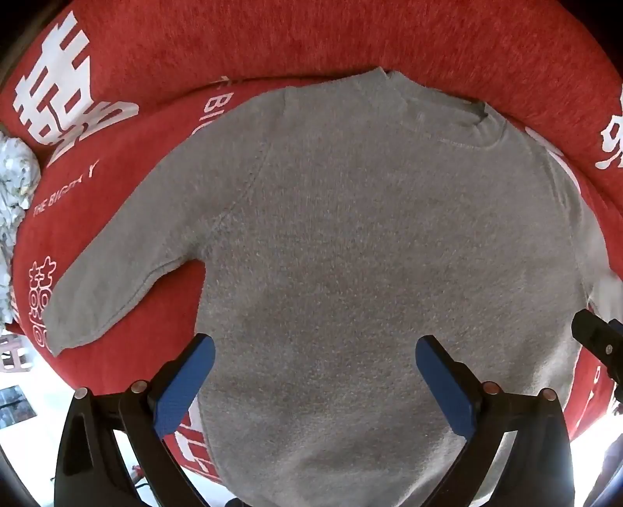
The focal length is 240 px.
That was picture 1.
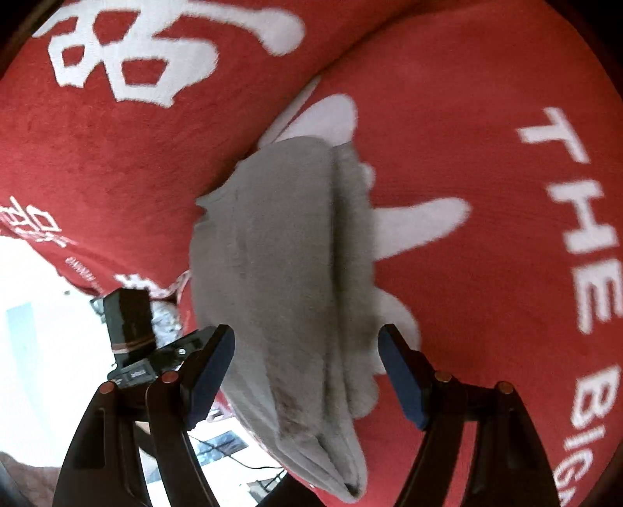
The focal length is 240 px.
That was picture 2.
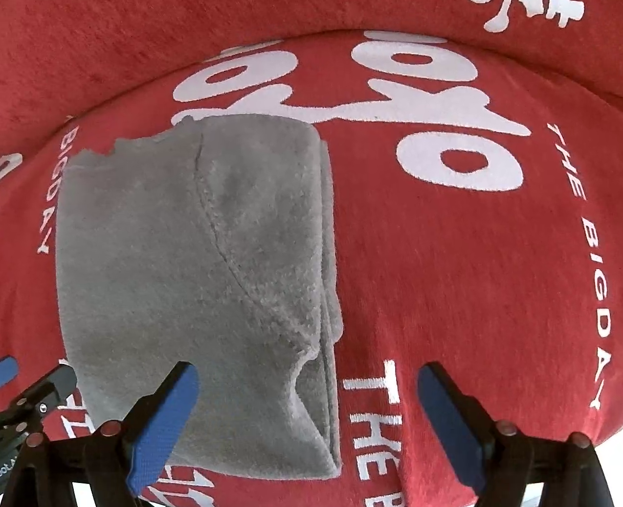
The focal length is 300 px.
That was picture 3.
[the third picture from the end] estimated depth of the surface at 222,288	0.165 m
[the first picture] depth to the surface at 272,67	0.196 m
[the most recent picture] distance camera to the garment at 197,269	0.178 m
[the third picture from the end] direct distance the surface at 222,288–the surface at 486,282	0.194 m
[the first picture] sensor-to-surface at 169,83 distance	0.204 m
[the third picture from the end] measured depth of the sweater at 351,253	0.160 m
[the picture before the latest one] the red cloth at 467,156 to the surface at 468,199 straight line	0.018 m
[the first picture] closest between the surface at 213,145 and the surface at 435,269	the surface at 435,269
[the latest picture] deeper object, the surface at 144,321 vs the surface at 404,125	the surface at 404,125
